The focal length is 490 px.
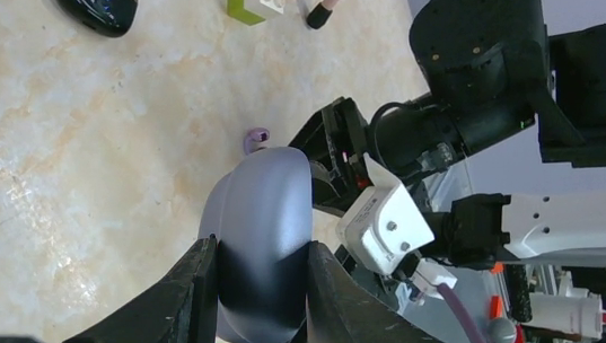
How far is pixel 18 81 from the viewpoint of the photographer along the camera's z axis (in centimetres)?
27.7

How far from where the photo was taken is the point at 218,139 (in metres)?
0.413

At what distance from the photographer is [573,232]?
0.510m

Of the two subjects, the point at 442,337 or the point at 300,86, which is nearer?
the point at 300,86

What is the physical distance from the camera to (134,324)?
80mm

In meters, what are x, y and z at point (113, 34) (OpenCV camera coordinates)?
(-0.127, -0.092, 0.319)

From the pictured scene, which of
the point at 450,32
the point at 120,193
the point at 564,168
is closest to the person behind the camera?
the point at 450,32

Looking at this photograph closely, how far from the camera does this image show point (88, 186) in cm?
30.9

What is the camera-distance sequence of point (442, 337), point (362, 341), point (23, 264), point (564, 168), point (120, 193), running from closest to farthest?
point (362, 341)
point (23, 264)
point (120, 193)
point (442, 337)
point (564, 168)

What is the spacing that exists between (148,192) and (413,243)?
188 millimetres

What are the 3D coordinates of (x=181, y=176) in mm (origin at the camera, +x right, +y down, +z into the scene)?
(-96, 4, 375)

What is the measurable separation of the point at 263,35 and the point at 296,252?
1.229 feet

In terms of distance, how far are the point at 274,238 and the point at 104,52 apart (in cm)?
25.3

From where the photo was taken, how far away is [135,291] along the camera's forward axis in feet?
1.088

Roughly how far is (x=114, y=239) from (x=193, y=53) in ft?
0.547

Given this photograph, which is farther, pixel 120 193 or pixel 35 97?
pixel 120 193

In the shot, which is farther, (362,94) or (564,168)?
(564,168)

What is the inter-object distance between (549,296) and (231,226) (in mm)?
1247

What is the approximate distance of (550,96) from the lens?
0.309 m

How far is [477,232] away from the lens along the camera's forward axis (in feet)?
1.816

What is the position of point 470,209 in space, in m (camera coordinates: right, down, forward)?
(0.191, 0.044, 0.579)

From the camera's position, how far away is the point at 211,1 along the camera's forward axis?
420mm

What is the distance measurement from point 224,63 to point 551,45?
0.248m
